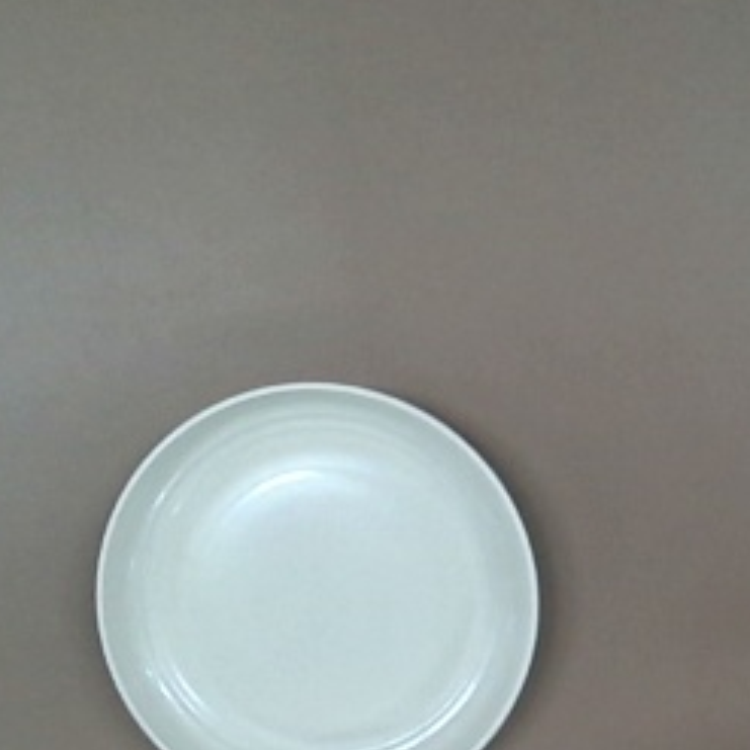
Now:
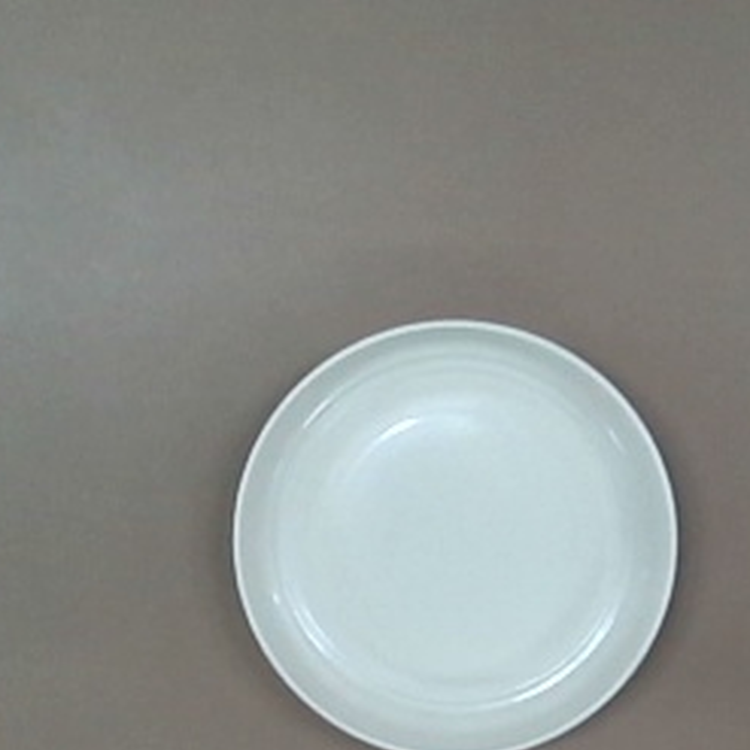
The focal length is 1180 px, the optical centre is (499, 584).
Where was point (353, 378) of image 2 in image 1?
[197, 451]
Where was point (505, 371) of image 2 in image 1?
[346, 427]
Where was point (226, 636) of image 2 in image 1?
[111, 717]
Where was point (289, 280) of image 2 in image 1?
[126, 361]
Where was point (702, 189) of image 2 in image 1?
[522, 222]
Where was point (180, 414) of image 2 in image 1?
[37, 505]
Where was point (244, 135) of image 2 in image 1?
[63, 224]
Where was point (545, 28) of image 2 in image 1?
[344, 83]
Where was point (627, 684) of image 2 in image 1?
[513, 721]
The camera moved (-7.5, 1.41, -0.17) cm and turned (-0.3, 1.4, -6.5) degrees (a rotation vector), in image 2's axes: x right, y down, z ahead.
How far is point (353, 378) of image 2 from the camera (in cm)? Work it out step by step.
In image 1: (197, 451)
Lens distortion: small
Corrected for the turn = (197, 451) rotated by (0.3, -1.4, 6.5) degrees = (183, 409)
Shift in x = 183 - 353 = -170 px
Pixels from centre = 183 - 499 = -316 px
Depth = (focal length × move right - pixels from centre × move ahead) / shift = (1180 × (-7.5) - (-316) × (-0.17)) / (-170) = (-8850 - 53.72) / (-170) = -8903.72 / (-170) = 52.4 cm
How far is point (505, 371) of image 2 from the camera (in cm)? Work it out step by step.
In image 1: (346, 427)
Lens distortion: small
Corrected for the turn = (346, 427) rotated by (0.3, -1.4, 6.5) degrees = (336, 402)
Shift in x = 336 - 505 = -169 px
Pixels from centre = 336 - 499 = -163 px
Depth = (focal length × move right - pixels from centre × move ahead) / shift = (1180 × (-7.5) - (-163) × (-0.17)) / (-169) = (-8850 - 27.71) / (-169) = -8877.71 / (-169) = 52.5 cm
